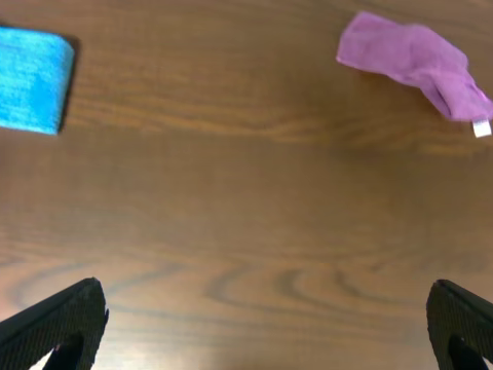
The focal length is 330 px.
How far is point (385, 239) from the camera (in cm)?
47.1
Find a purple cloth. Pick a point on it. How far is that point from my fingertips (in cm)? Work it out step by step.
Where the fingertips would meet: pixel (260, 305), depth: about 9.5 cm
Purple cloth: pixel (397, 50), depth: about 49.7 cm
Forward = object depth - fingertip depth = 49.7 - 9.5 = 40.2 cm
Right of the fingertips: about 20.6 cm
Down from the fingertips: about -23.3 cm
Total distance = sqrt(forward^2 + right^2 + down^2) = sqrt(40.2^2 + 20.6^2 + (-23.3)^2) = 50.8 cm
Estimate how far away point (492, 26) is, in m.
0.581
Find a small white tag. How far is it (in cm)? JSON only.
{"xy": [482, 124], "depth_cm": 51.0}
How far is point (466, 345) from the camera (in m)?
0.079
